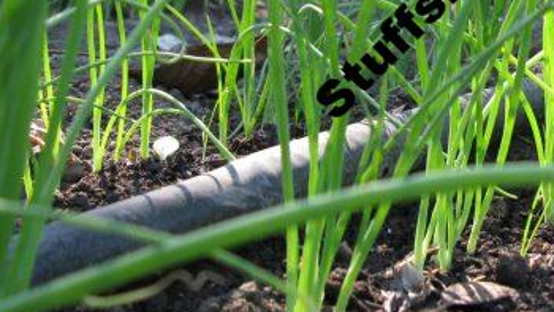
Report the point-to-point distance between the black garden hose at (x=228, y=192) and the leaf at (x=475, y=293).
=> approximately 10.9 centimetres
